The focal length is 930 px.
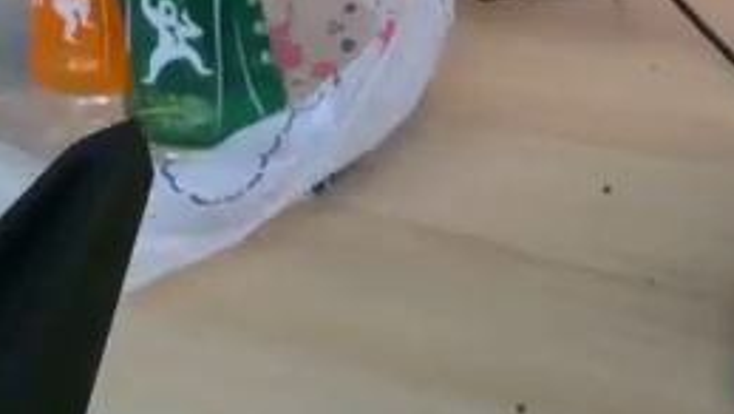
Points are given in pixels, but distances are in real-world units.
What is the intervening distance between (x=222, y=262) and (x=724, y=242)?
19.8 centimetres

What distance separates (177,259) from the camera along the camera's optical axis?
35.1 cm

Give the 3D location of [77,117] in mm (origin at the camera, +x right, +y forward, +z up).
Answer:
(-138, 459, 43)

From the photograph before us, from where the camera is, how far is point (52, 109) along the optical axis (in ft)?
1.525

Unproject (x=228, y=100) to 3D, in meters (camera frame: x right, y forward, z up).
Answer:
(-0.058, 0.399, 0.045)

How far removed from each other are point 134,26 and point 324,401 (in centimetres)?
18.1

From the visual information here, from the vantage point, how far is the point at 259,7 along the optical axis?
0.396m

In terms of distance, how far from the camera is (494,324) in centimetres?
32.9

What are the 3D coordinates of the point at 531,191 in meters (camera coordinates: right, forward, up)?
(0.072, 0.400, 0.007)

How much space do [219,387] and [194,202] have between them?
8.3 cm

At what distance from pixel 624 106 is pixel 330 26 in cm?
17.1

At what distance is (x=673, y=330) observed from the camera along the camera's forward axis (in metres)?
0.320

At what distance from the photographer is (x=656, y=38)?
534 mm

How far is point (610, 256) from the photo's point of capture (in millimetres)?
358

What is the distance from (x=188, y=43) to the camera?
385 mm

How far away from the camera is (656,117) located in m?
0.452
